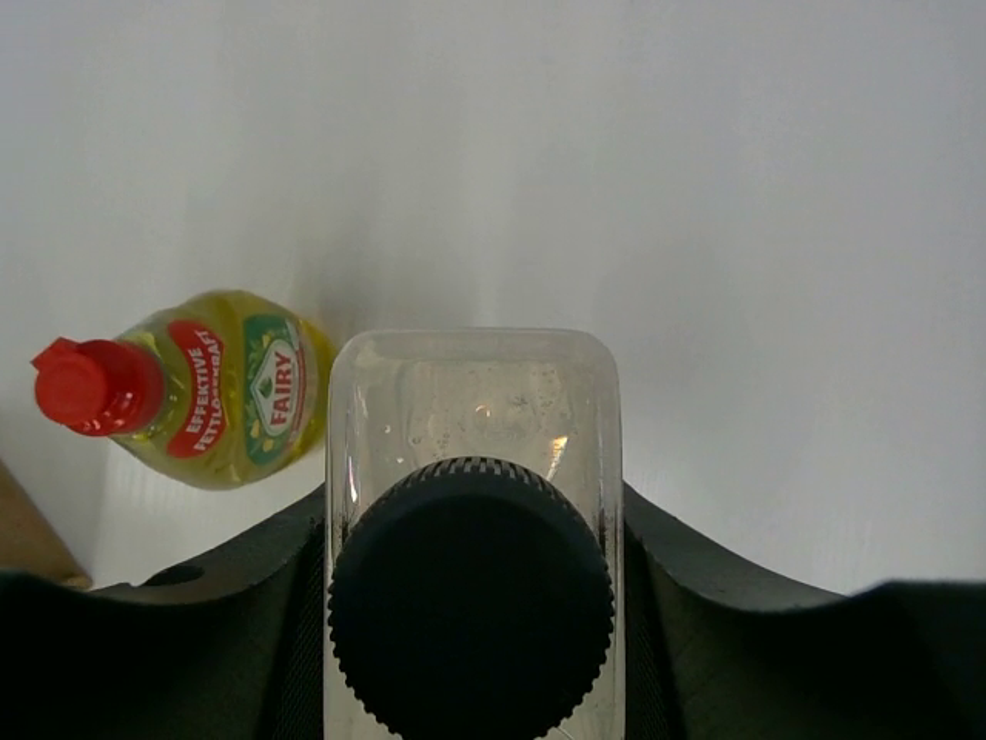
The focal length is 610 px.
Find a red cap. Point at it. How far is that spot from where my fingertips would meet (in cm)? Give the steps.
Where the fingertips would meet: pixel (477, 457), depth ≈ 14.9 cm
Red cap: pixel (96, 387), depth ≈ 17.0 cm
Ahead = object depth - fingertip depth = 17.0 - 14.9 = 2.1 cm
Right of the fingertips ≈ -10.9 cm
Down from the fingertips ≈ -1.7 cm
Total distance = sqrt(ahead^2 + right^2 + down^2) = sqrt(2.1^2 + (-10.9)^2 + (-1.7)^2) = 11.2 cm
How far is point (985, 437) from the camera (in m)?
0.377
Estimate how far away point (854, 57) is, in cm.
38.3
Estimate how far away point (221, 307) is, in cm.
24.0
